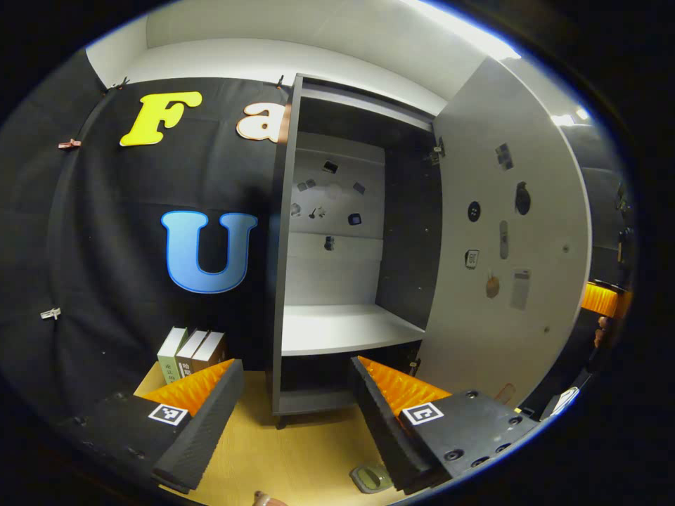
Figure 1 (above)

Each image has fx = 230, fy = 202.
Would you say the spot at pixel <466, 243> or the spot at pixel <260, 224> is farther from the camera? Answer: That would be the spot at pixel <260, 224>.
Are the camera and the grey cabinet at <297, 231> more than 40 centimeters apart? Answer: Yes
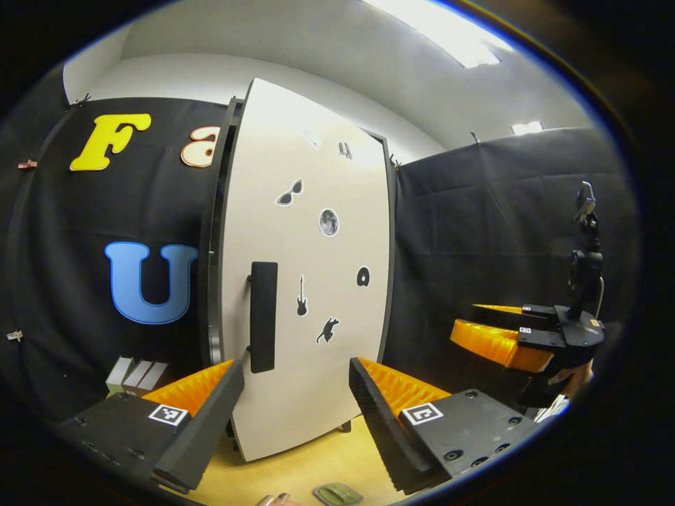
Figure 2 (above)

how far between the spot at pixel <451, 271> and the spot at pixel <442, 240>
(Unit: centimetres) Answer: Best guess: 19.1 centimeters.
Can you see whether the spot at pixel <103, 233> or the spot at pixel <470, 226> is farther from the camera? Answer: the spot at pixel <470, 226>
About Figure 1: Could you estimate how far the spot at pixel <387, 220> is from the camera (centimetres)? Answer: Close to 73.9 centimeters.
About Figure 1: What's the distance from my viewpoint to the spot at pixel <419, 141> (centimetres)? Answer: 54.9 centimeters from the camera.
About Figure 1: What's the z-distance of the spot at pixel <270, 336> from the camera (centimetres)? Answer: Roughly 39.3 centimeters.
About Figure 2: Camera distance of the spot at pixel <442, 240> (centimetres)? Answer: Somewhere near 109.2 centimeters.
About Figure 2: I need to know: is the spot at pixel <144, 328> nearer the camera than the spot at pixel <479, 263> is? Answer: Yes
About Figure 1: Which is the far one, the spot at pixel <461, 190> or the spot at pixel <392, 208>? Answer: The spot at pixel <392, 208> is the farther one.
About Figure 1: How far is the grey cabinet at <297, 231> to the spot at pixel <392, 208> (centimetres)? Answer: About 32.0 centimeters.
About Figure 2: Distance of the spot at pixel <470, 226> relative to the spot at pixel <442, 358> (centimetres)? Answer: I get 73.7 centimeters.
